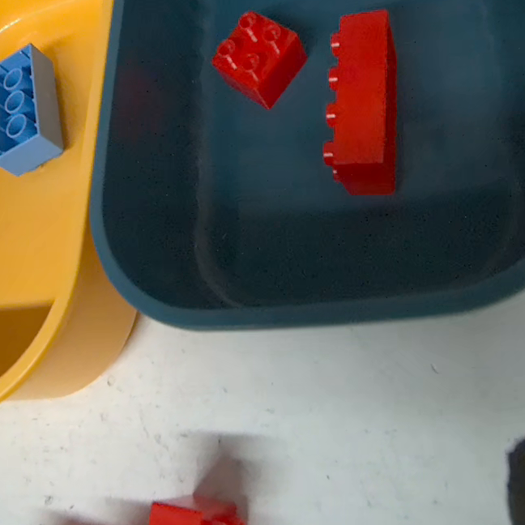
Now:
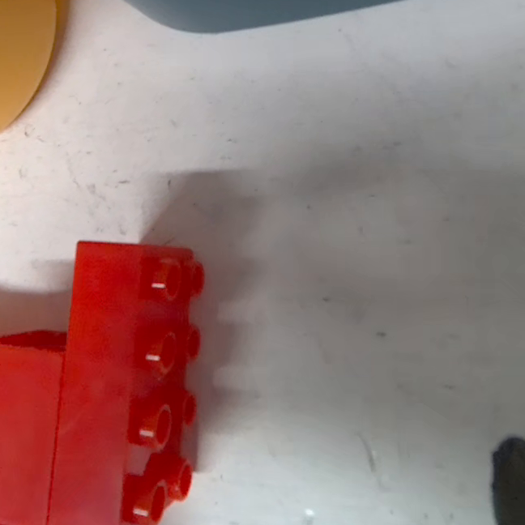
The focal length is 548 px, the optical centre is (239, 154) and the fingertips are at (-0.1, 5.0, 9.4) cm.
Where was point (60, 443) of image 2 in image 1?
out of view
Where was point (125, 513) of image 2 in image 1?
out of view
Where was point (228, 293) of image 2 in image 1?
out of view
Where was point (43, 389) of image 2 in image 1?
out of view
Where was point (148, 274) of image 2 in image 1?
out of view
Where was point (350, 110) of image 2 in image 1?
[360, 398]
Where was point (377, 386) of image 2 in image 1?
out of view
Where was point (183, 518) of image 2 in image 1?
out of view
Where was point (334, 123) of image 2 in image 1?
[348, 407]
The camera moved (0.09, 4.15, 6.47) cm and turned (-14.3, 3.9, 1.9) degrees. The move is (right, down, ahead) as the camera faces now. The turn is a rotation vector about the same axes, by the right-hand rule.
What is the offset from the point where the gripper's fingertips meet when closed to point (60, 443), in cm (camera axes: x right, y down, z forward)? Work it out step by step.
Match in image 1: out of view, so can't triangulate
Estimated depth ≈ 13.0 cm
Right of the camera ≈ -4.3 cm
Down from the camera ≈ 6.4 cm
From the fingertips = (right, down, depth) - fingertips = (-4.3, 6.4, 13.0) - (-0.1, 5.0, 9.4) = (-4.2, 1.4, 3.6) cm
Would closing now pinch that exact spot? no
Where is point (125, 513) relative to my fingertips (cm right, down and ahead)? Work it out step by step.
Match in image 1: out of view, so can't triangulate
Estimated depth ≈ 12.3 cm
Right of the camera ≈ -2.6 cm
Down from the camera ≈ 7.6 cm
From the fingertips = (right, down, depth) - fingertips = (-2.6, 7.6, 12.3) - (-0.1, 5.0, 9.4) = (-2.5, 2.6, 2.9) cm
Would closing now pinch that exact spot? no
